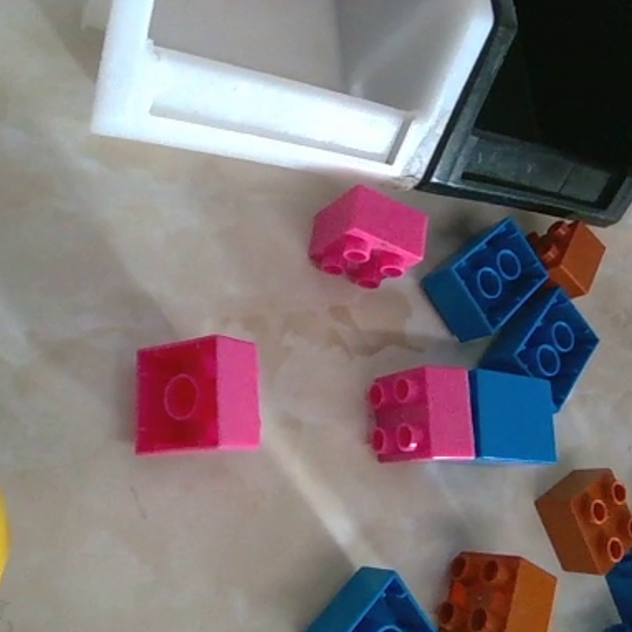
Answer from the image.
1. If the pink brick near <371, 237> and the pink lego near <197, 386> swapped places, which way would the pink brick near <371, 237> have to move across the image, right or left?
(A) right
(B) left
(B)
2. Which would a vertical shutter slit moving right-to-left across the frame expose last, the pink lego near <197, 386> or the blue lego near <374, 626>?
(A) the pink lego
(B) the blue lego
(A)
